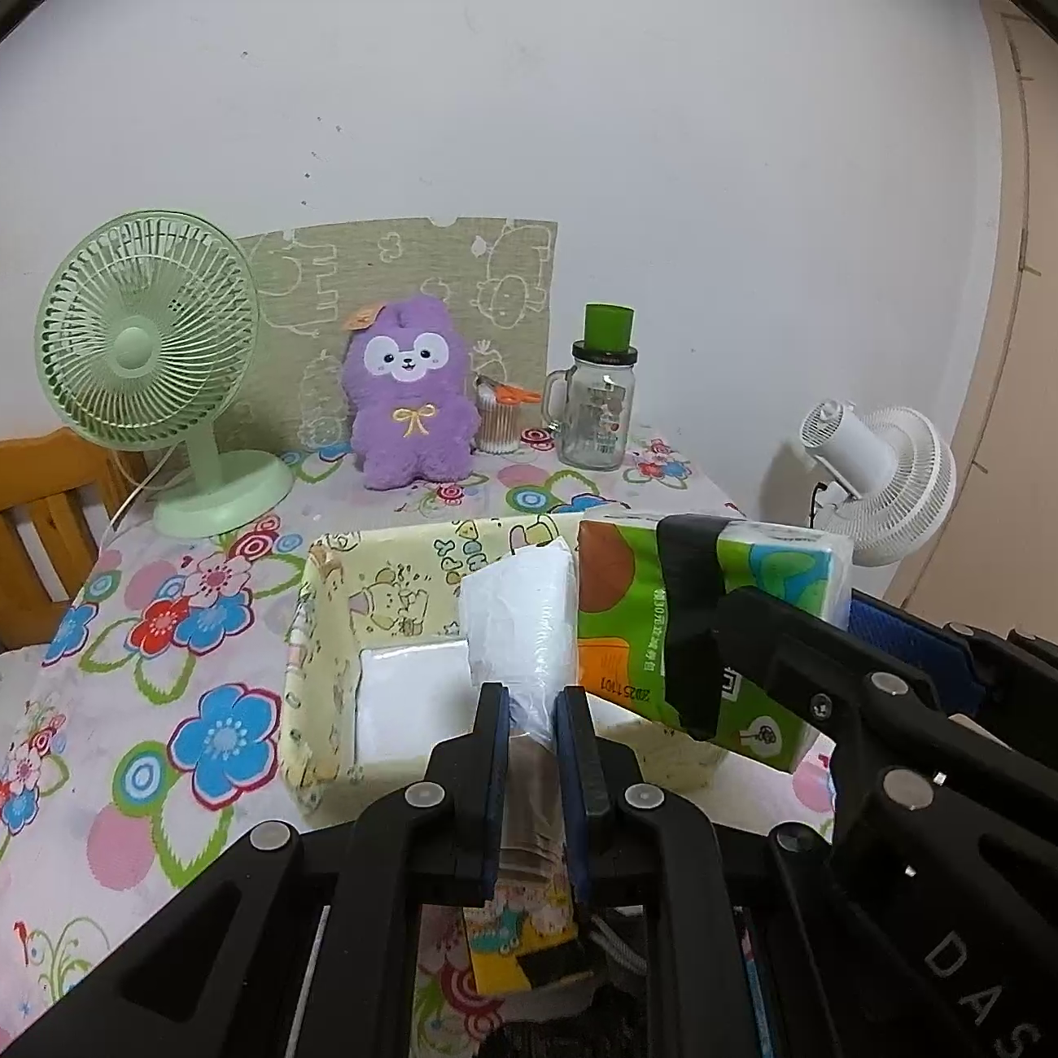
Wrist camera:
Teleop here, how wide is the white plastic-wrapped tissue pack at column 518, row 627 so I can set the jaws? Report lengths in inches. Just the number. 1.2
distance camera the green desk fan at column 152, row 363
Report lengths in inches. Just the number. 11.2
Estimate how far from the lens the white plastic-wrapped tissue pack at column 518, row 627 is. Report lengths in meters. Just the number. 0.134
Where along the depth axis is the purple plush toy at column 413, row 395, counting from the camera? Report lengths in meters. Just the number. 0.479
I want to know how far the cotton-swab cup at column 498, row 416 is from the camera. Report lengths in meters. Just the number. 0.556
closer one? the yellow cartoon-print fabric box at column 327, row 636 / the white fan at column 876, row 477 yellow cartoon-print fabric box
